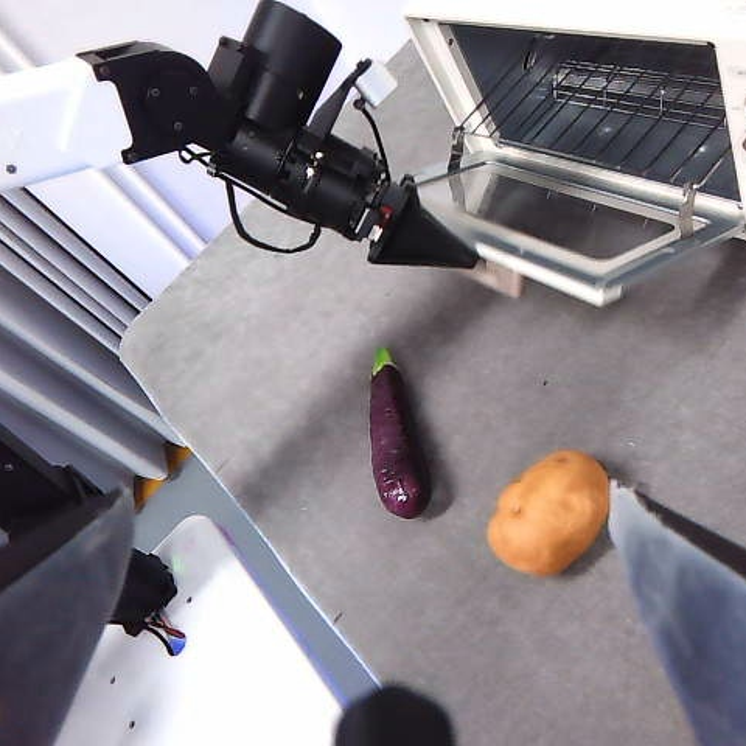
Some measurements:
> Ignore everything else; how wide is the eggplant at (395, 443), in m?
0.040
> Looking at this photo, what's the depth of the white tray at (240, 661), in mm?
559
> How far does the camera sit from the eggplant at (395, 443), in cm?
56.4
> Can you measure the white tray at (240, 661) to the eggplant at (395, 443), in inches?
8.3
